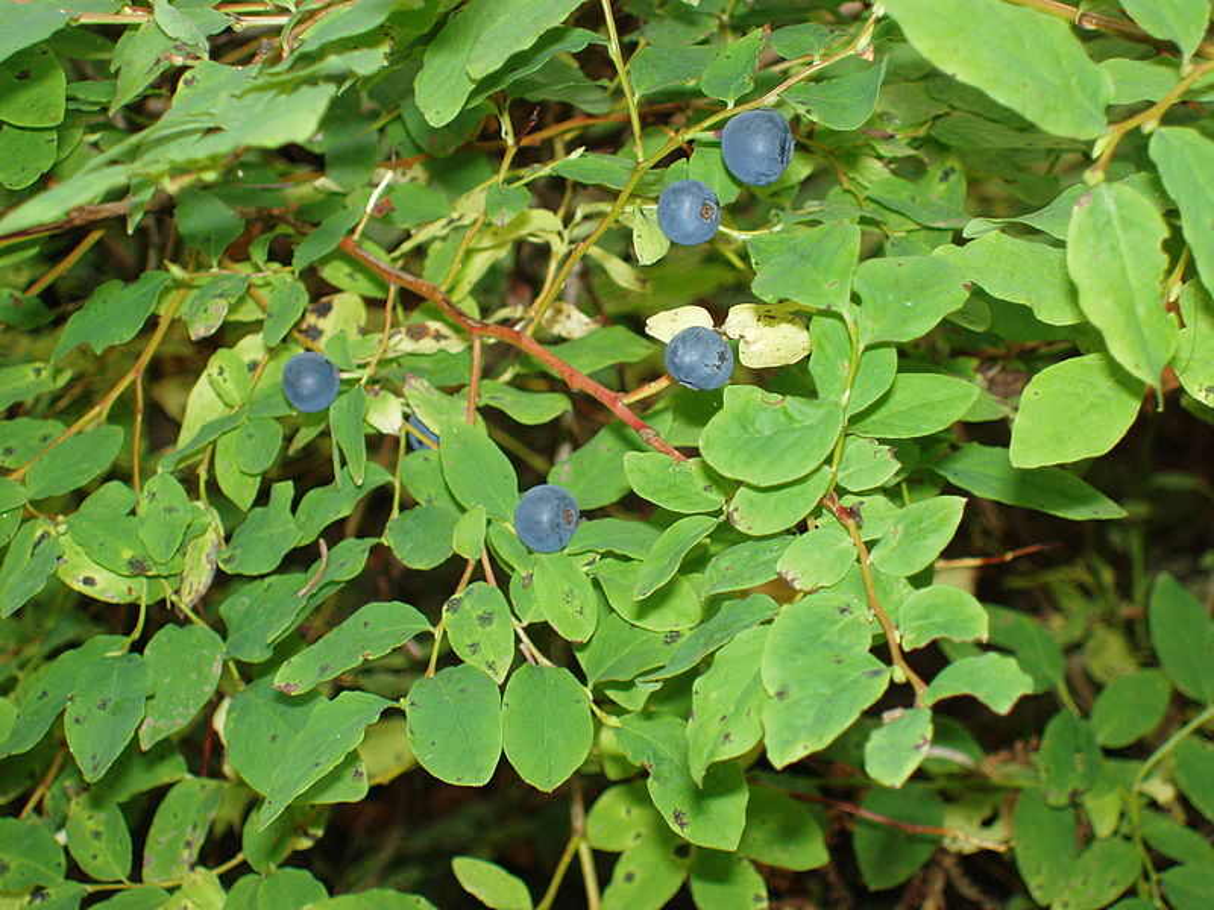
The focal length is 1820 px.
the spot at pixel x=707, y=346 depth (centimetres):
22
the ripe blueberry at x=756, y=146 depth (centimetres):
22
the green leaf at x=1123, y=276 depth (centimetres):
18
the reddish stem at x=519, y=343 depth (centimetres):
24
the spot at pixel x=991, y=26 depth (centimetres):
18
the spot at pixel x=1140, y=249 depth (centimetres):
18
